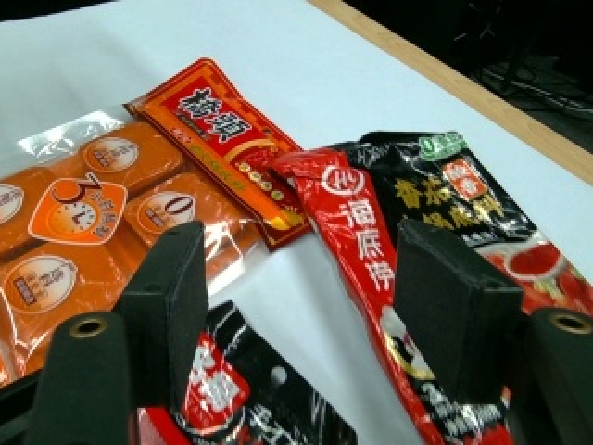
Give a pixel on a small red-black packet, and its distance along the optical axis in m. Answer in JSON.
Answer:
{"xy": [245, 390], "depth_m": 0.197}

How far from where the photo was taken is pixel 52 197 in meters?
0.238

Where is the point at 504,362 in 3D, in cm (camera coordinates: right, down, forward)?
(3.8, 2.5, 7.6)

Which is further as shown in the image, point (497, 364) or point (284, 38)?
point (284, 38)

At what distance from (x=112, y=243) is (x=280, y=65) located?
26.2 cm

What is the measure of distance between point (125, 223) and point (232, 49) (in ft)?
0.842

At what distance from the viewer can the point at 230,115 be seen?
330 mm

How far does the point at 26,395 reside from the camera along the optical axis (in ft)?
0.188

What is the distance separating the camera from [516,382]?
0.237ft

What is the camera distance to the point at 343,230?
239mm

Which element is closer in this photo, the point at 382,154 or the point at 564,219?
the point at 382,154

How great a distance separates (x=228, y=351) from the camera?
0.206m

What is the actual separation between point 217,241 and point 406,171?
14.2cm

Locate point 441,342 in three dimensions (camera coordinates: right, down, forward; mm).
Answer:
(29, 24, 83)

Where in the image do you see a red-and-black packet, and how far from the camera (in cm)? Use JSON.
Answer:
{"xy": [432, 206], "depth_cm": 27.9}

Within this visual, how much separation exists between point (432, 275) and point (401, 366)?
124 mm

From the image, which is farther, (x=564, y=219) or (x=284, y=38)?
(x=284, y=38)

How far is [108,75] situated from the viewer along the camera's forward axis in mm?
361

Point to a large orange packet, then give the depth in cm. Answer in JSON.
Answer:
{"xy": [62, 230], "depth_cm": 22.5}

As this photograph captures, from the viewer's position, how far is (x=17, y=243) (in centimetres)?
21.6
